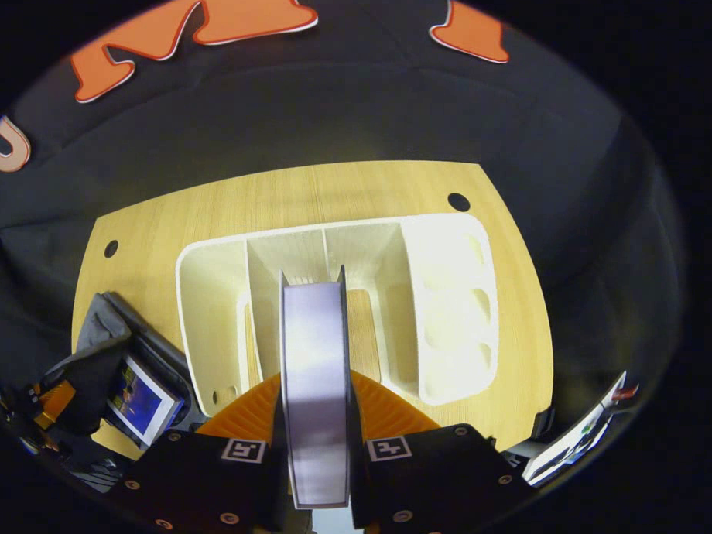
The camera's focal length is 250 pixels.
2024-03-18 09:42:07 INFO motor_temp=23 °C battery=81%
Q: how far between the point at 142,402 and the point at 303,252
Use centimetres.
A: 42.5 cm
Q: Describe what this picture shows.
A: A gripper with orange fingers holds a slim, pale-faced item with dark sides above a cream organizer with several compartments, which sits on a light wood-grain surface surrounded by black fabric.
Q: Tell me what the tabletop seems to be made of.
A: Light wood or wood-look laminate.
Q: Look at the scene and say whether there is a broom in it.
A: No, there isn't.
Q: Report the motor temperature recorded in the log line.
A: The motor temperature recorded is 23 °C.
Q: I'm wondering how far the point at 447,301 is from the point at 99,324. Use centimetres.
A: 61.2 cm
